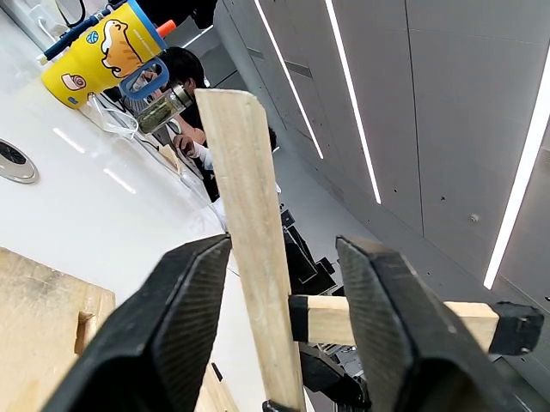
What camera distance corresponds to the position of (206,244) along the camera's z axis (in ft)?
0.27

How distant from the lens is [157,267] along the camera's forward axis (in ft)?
0.23

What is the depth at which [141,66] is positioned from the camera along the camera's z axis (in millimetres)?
492

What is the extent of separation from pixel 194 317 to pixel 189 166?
1.11 m

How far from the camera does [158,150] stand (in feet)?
2.69

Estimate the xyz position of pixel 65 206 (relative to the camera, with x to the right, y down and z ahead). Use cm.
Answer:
(-23.9, -2.1, 29.0)

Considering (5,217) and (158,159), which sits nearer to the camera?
(5,217)

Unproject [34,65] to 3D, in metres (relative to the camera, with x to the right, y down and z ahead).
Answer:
(-0.422, -0.274, 0.439)

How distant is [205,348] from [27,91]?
508 millimetres

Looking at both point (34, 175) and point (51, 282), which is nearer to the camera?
point (51, 282)

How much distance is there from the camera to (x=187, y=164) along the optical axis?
3.478ft

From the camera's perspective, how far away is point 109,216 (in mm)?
354

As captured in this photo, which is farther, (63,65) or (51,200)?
(63,65)

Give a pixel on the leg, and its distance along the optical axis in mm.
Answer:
[254, 257], 110 mm

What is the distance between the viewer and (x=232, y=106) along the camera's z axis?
0.09 metres

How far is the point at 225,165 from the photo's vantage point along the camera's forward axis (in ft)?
0.33

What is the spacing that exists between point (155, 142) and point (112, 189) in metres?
0.51
